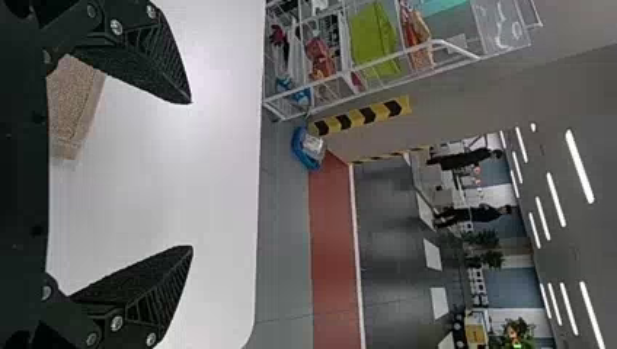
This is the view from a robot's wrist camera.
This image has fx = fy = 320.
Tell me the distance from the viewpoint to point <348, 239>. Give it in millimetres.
roughly 2884 millimetres
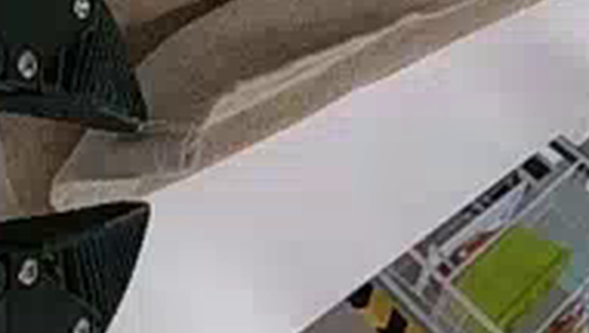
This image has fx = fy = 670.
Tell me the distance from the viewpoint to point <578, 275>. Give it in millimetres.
roughly 1931 millimetres
